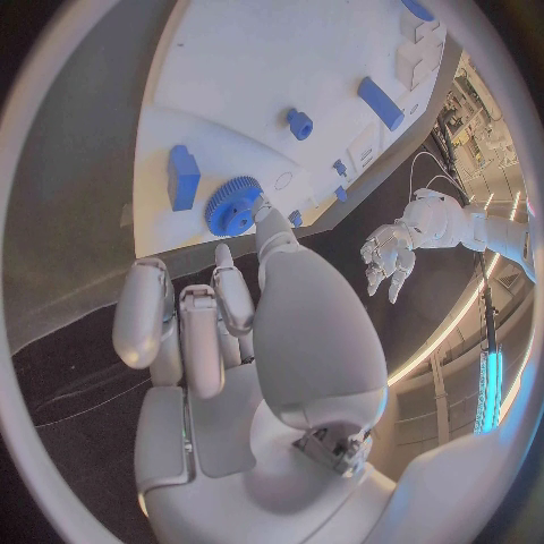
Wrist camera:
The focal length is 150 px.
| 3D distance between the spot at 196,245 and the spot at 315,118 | 162 millimetres |
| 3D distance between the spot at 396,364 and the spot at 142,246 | 1561 millimetres |
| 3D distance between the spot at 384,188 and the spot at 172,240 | 814 millimetres |
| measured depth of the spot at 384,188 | 551 millimetres |
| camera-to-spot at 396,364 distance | 911 millimetres |
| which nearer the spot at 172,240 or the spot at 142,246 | the spot at 142,246 |
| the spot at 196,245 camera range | 172 millimetres |
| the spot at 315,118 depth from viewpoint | 91 millimetres |
